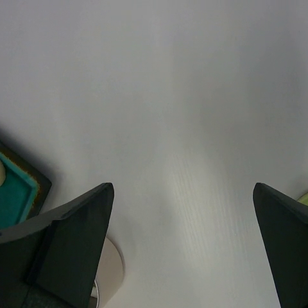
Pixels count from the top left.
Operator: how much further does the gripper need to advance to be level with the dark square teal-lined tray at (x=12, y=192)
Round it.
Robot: 14 centimeters.
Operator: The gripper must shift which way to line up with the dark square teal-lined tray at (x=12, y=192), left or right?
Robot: Left.
